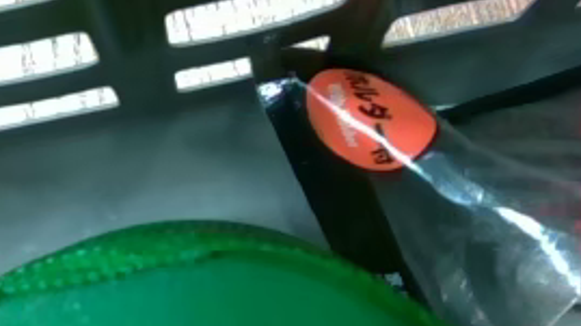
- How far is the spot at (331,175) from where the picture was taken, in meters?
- 0.11 meters
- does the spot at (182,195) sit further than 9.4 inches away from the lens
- No
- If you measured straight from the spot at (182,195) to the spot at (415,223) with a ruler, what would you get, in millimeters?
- 48 millimeters
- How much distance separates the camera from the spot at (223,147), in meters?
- 0.14 meters
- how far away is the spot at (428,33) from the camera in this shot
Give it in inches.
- 5 inches
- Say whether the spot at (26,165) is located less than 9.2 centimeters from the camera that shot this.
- No
